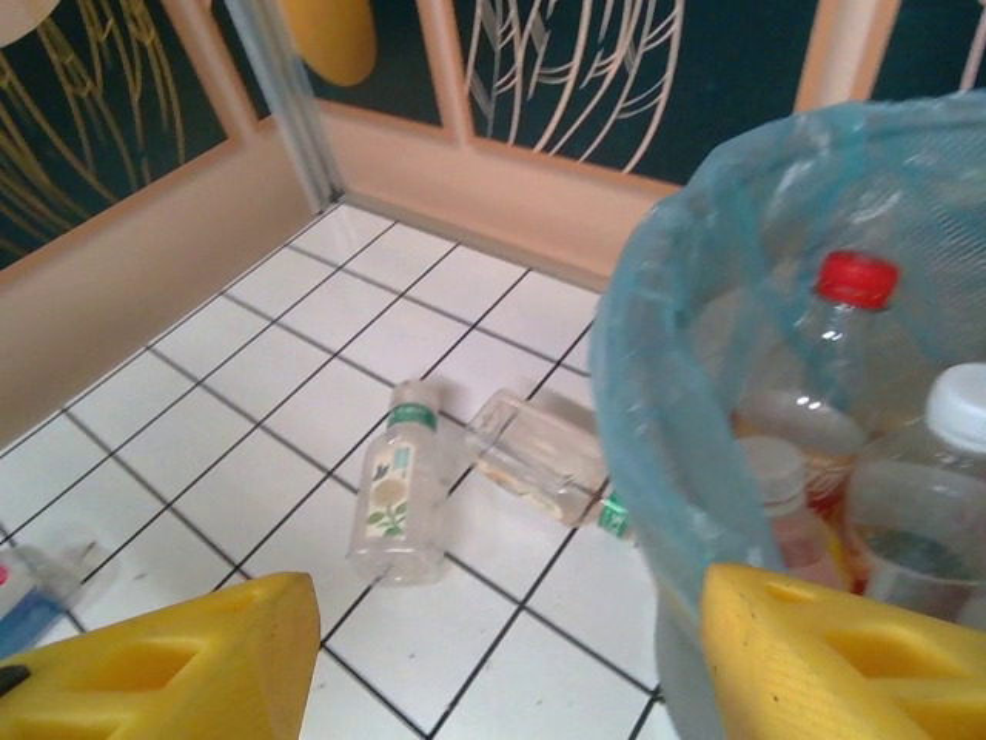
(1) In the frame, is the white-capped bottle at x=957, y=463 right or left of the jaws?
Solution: right
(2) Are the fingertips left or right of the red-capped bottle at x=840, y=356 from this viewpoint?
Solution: left
